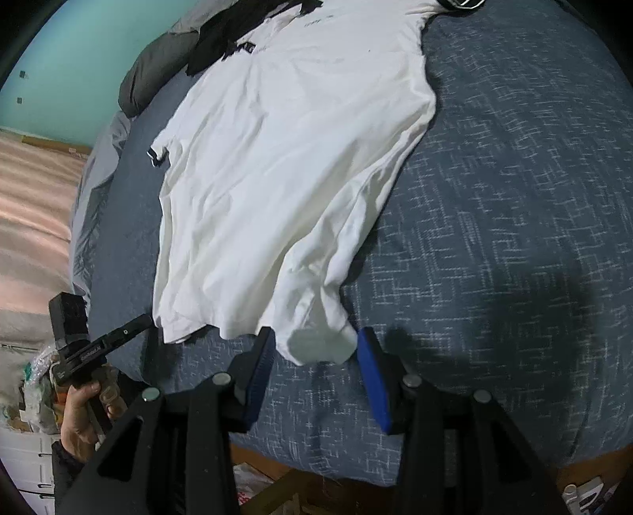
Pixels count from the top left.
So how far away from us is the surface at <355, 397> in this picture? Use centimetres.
About 14.0 centimetres.
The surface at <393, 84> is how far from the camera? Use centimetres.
About 16.0 centimetres.
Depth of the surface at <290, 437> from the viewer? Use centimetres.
About 15.7 centimetres.
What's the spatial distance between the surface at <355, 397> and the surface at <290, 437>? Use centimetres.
About 6.8 centimetres.
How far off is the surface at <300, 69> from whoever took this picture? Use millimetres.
About 228 millimetres.
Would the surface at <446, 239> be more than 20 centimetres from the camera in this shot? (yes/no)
No.
